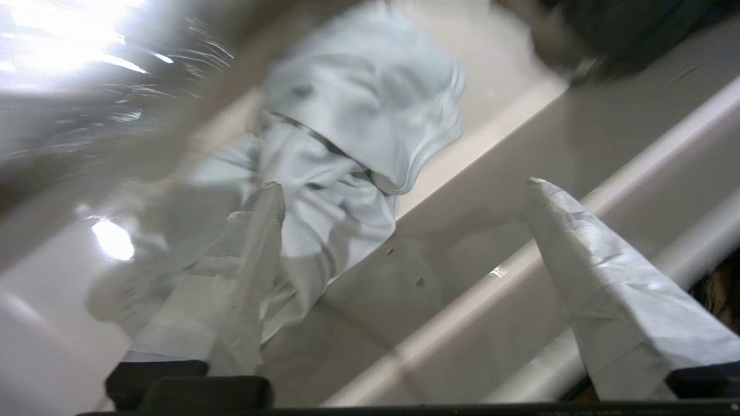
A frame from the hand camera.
- I'm wondering how far point x=578, y=126 is from point x=122, y=207. (Unit: millimeters)
- Approximately 397mm.
- I'm wondering how far point x=712, y=204 is from point x=404, y=83. (Unit: millimeters)
- Approximately 204mm.
- I'm wondering how far point x=722, y=213 is from point x=624, y=74. (Unit: millimeters)
- Approximately 183mm.
- Tell me which of point x=624, y=74 and point x=404, y=83 is more distant from the lens.
- Point x=624, y=74.
